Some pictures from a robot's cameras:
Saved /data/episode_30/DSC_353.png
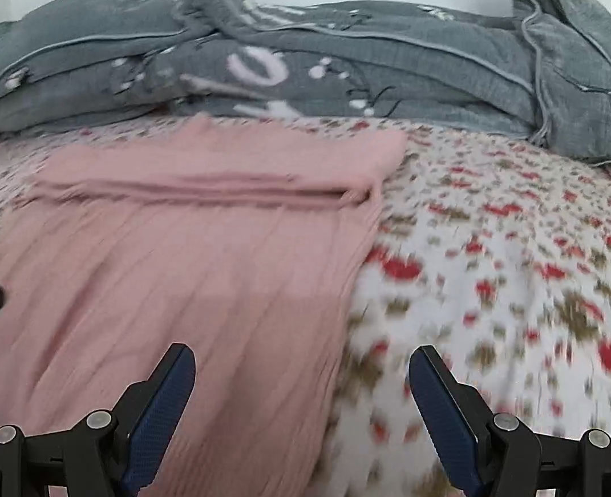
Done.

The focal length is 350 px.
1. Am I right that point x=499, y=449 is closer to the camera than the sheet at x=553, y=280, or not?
yep
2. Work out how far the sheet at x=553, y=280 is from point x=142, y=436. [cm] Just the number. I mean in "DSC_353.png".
22.2
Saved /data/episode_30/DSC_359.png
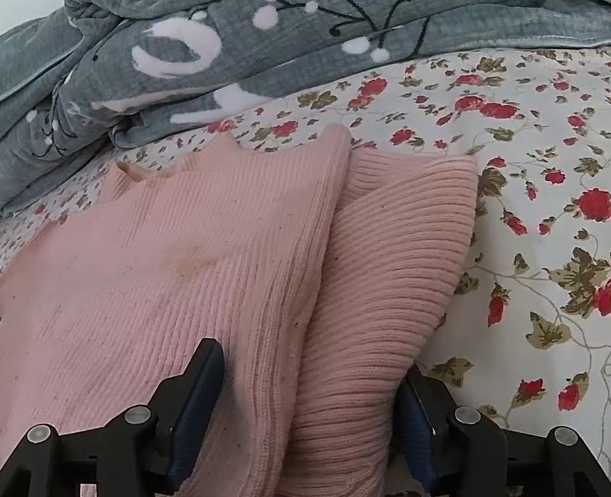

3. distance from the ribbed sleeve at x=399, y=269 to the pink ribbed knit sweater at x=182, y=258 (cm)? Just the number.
10.9
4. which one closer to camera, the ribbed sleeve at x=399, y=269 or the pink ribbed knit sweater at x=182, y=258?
ribbed sleeve
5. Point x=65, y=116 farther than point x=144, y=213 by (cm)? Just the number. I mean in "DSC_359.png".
11.0
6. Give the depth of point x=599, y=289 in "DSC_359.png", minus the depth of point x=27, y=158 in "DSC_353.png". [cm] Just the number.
-36.6
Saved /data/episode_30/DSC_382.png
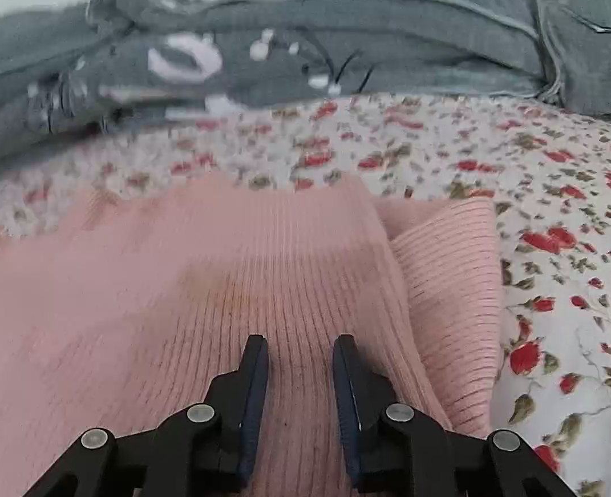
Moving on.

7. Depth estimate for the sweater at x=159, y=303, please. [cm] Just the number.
15.0
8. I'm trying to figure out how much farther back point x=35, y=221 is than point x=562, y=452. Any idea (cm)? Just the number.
21.7
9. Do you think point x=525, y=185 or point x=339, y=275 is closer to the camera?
point x=339, y=275
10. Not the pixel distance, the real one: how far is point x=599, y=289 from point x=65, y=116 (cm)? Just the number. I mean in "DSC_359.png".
49.1
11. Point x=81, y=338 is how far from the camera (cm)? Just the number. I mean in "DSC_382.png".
13.7
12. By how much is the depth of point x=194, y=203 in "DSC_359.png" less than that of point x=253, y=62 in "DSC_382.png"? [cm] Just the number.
15.9
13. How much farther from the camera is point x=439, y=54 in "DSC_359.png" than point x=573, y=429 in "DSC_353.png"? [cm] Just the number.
12.2
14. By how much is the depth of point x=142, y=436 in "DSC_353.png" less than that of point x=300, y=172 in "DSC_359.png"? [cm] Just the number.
11.9
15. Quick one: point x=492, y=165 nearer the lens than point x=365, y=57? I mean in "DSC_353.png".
yep
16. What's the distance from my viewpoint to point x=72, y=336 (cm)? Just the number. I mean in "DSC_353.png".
15.7
